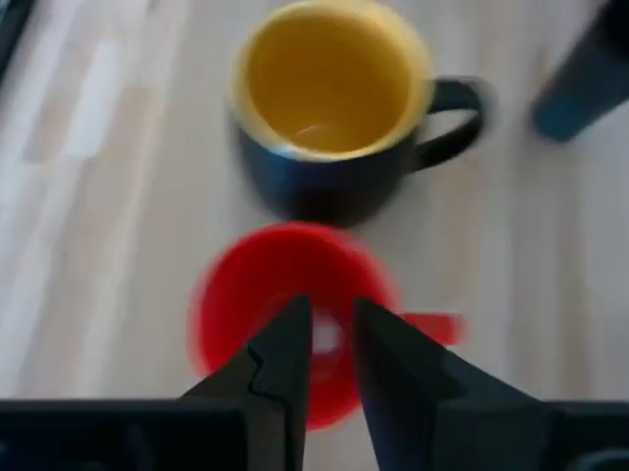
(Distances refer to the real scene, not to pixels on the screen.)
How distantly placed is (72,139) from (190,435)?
0.51 metres

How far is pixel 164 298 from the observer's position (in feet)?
1.35

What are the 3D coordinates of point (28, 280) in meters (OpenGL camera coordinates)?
(-0.292, -0.046, -0.414)

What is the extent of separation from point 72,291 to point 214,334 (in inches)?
11.61

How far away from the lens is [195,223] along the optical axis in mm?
436

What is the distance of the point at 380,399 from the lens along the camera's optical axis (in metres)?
0.08

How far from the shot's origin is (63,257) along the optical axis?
42.2cm

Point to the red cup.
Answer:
[265, 295]

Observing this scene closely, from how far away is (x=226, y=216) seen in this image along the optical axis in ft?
1.44

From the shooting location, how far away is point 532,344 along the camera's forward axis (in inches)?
16.12

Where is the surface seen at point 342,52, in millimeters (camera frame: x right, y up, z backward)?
(14, 94, -221)

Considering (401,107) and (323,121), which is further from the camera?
(323,121)

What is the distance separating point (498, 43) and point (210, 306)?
19.22 inches

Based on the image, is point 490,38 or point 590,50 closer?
point 590,50

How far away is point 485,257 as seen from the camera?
43.3cm

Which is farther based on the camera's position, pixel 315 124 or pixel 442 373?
pixel 315 124

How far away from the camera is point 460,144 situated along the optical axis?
9.97 inches

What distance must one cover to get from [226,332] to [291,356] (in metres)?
0.14
